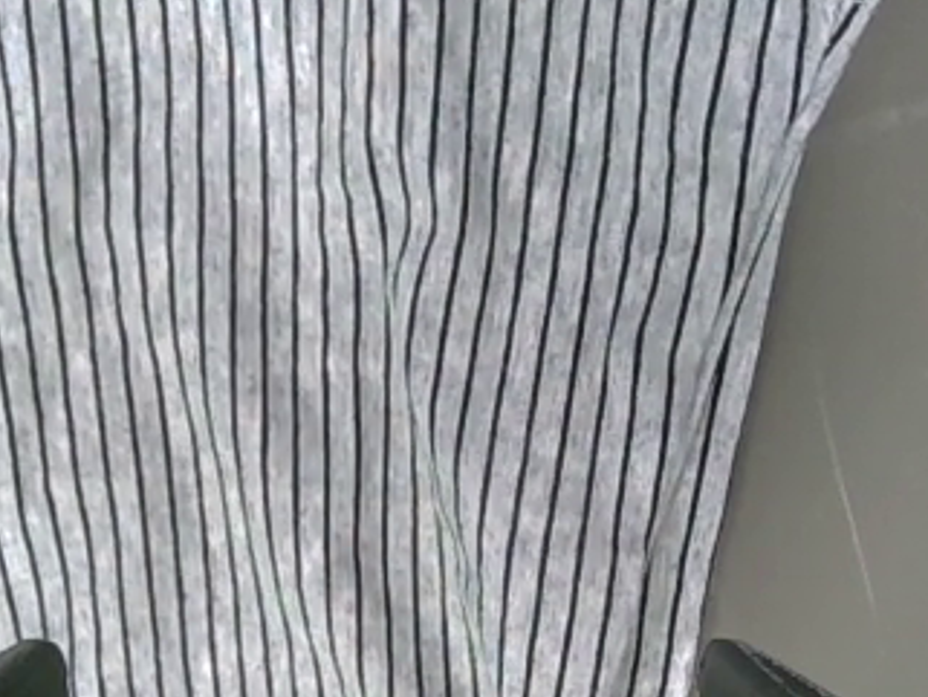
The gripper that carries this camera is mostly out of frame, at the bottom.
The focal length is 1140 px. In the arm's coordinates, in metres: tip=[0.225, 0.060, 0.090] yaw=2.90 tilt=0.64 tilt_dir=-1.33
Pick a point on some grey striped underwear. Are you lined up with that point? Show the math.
Grey striped underwear: pixel (342, 146)
Where the gripper would land if lowered straight down: (501, 515)
Error right in the picture ≈ -0.035 m
Error up in the picture ≈ 0.063 m
Picture right, in the arm's axes = (cos(yaw), sin(yaw)) = (cos(2.90), sin(2.90)) = (-0.971, 0.239)
Picture up, in the arm's axes = (-sin(yaw), cos(yaw)) = (-0.239, -0.971)
Move = error right × picture right + error up × picture up = -0.035 × (-0.971, 0.239) + 0.063 × (-0.239, -0.971) = (0.019, -0.070) m
Target = tip + move = (0.225, 0.060) + (0.019, -0.070) = (0.244, -0.010) m
Distance to move = √(0.019² + (-0.070)²) = 0.073 m
Lined up (within 0.02 m)? 0.073 ≥ 0.02, so no
